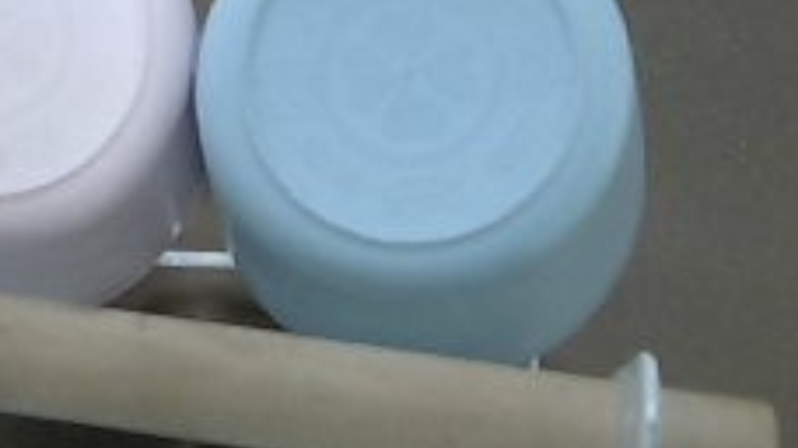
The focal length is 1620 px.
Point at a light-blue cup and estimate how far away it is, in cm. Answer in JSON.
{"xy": [418, 85], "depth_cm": 21.1}
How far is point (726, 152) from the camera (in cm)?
36.7
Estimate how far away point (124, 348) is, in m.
0.189
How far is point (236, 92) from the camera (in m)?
0.213
